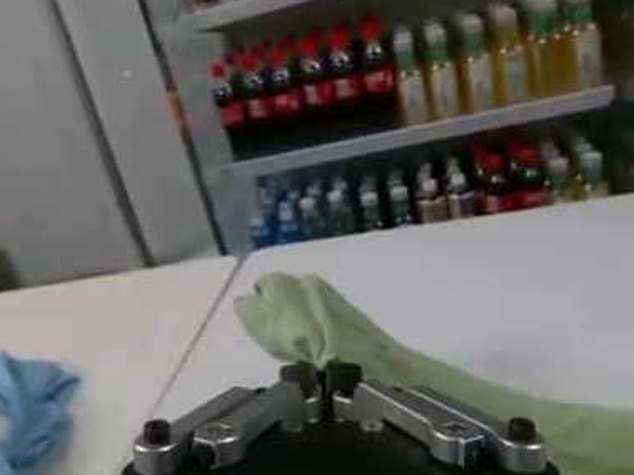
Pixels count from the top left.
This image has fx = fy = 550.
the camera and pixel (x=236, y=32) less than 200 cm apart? yes
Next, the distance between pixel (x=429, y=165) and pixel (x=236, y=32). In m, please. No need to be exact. approximately 0.65 m
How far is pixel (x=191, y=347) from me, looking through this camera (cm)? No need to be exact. approximately 50 cm
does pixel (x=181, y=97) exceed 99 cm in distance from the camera yes
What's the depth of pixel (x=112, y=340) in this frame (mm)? approximately 545 mm
